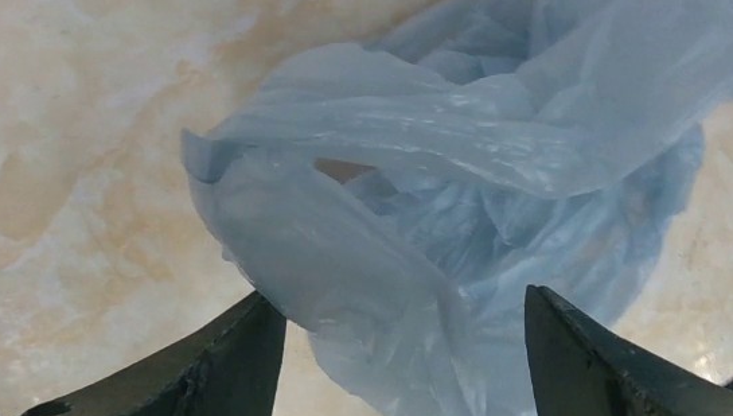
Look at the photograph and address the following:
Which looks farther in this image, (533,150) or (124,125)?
(124,125)

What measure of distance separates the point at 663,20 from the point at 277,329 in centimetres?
11.5

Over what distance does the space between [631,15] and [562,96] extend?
25 millimetres

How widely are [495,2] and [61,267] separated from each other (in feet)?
0.698

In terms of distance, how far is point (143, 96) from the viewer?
0.234m

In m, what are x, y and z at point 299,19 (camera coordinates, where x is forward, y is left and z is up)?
(0.245, 0.027, 0.078)

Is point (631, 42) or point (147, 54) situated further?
point (147, 54)

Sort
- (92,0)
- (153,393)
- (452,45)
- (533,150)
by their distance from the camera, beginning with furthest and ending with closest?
(452,45) > (92,0) > (533,150) > (153,393)

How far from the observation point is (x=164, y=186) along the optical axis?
0.786 feet

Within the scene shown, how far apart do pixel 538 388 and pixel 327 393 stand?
0.516 feet

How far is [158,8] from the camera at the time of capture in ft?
0.758

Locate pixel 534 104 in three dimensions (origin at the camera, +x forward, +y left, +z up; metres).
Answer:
(0.130, -0.038, 0.023)

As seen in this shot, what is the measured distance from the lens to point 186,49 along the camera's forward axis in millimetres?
236

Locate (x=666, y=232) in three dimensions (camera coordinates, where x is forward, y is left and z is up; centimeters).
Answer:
(30.4, -16.3, -1.3)

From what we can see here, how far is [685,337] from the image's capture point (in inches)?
12.77

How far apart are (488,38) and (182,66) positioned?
0.418ft

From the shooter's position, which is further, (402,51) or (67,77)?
(402,51)

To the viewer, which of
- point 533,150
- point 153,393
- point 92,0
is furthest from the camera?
point 92,0

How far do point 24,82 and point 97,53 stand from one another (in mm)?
28

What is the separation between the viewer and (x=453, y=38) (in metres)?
0.251

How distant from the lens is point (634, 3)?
0.433 feet

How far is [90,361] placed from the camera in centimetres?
24.0

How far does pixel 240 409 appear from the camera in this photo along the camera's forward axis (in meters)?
0.109
